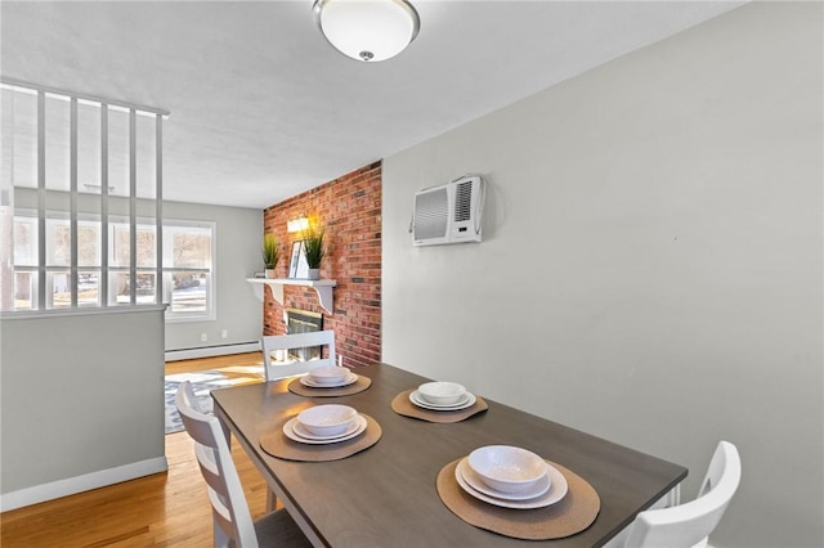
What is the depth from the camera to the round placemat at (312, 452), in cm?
111.1
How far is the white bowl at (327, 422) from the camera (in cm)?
122.5
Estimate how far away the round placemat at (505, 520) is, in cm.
82.2
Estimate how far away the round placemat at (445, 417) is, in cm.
138.6
